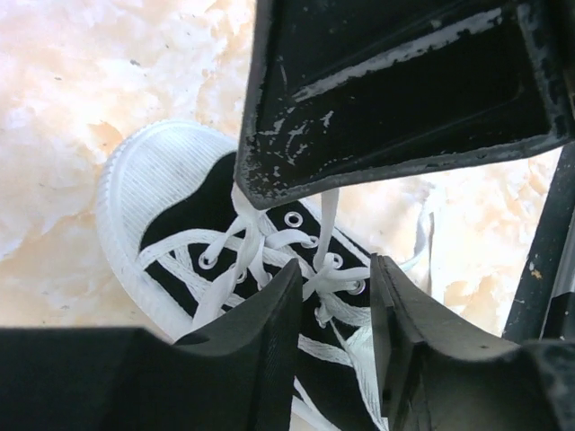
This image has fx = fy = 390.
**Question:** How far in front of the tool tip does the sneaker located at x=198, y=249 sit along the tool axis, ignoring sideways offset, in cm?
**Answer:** 2.0

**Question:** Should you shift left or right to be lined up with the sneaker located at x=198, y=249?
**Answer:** left

